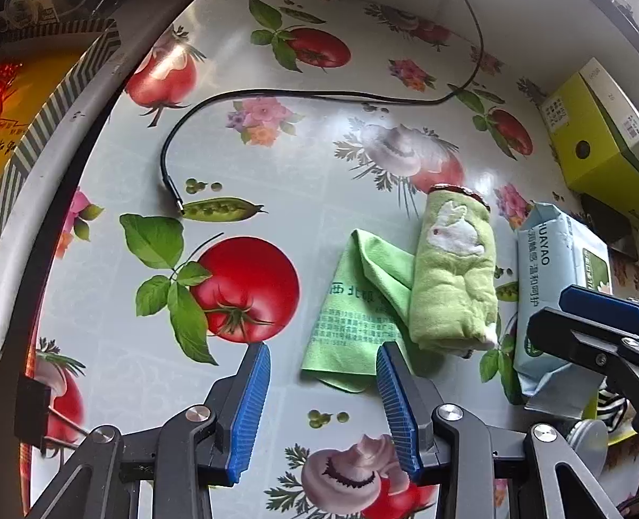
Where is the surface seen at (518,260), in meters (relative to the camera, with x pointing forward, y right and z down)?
(0.261, 0.182, 0.000)

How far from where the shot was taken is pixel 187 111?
0.224 meters

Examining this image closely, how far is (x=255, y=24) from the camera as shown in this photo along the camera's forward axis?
0.851 ft

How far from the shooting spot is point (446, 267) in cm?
19.9

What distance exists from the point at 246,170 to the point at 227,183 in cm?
1.7

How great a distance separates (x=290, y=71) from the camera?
264 millimetres

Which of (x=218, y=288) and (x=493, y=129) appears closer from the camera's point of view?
(x=218, y=288)

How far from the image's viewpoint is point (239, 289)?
0.199 metres

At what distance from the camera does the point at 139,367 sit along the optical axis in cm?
17.0

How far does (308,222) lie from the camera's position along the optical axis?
0.733 ft

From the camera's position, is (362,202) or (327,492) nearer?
(327,492)

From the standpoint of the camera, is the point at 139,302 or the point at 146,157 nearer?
the point at 139,302

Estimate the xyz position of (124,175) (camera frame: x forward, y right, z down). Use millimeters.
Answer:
(195, -136, -59)

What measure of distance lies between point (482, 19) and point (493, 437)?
0.482m

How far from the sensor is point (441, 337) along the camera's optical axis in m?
0.180

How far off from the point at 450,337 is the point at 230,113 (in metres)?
0.227

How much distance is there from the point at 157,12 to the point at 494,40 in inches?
17.56

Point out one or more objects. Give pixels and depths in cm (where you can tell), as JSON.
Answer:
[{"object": "tomato-and-mushroom patterned tablecloth", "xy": [269, 151], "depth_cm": 23.3}, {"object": "thin black cable", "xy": [301, 93]}]
